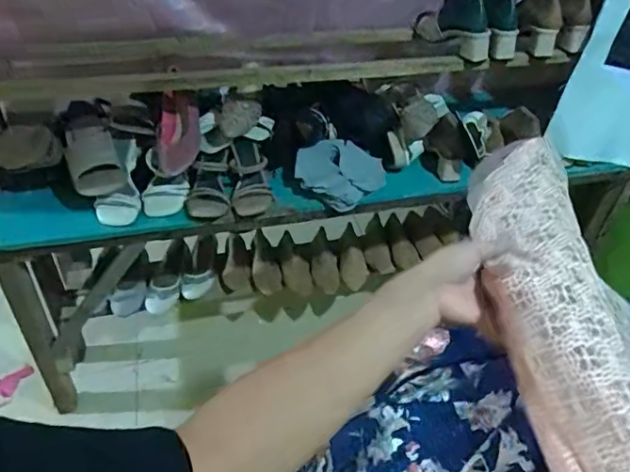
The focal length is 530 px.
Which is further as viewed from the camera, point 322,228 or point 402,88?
point 322,228

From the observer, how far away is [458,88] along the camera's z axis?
147.3 cm

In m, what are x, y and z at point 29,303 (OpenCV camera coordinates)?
(-0.613, 0.145, 1.192)

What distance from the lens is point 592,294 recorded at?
0.419 metres

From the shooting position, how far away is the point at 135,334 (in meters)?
1.627

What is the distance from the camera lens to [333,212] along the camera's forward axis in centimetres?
115.6

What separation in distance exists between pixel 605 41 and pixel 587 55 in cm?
4.4

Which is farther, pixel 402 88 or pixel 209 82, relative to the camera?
pixel 402 88

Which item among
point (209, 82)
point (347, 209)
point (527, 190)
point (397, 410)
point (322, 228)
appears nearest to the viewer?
point (527, 190)

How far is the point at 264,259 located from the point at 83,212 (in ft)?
1.815

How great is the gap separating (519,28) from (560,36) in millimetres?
114

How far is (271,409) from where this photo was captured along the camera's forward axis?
38.8cm

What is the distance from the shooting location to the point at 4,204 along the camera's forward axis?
110.5cm

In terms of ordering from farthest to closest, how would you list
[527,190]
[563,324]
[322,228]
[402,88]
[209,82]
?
[322,228], [402,88], [209,82], [527,190], [563,324]

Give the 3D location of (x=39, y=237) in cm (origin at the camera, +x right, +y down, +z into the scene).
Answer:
(-54.9, 0.3, 110.1)

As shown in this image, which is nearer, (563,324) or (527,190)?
(563,324)

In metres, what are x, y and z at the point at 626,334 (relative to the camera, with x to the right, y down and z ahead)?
(0.407, 0.129, 0.660)

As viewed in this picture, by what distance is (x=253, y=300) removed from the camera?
171.1cm

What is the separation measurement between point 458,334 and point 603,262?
870 mm

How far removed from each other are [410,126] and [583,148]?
44.5 cm

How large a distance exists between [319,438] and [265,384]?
60mm

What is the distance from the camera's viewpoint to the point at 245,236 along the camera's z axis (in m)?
1.559

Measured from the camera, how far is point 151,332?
163.4 centimetres
